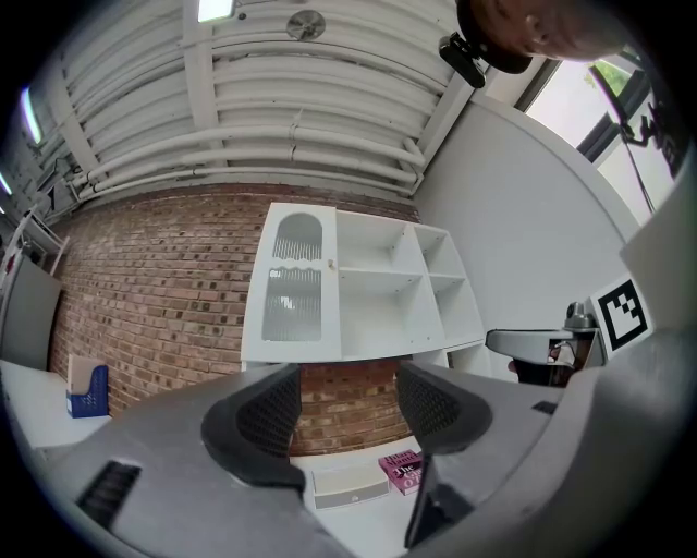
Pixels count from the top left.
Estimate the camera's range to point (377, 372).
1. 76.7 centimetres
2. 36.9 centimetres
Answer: 1. 76.7 centimetres
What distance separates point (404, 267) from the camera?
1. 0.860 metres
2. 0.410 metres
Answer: 1. 0.860 metres
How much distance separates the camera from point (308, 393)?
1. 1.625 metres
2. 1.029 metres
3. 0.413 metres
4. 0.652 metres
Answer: 4. 0.652 metres
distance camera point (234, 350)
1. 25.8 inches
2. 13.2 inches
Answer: 1. 25.8 inches
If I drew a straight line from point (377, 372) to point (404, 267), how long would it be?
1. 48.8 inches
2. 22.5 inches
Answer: 2. 22.5 inches
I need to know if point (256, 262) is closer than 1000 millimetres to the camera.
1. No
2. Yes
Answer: 2. Yes
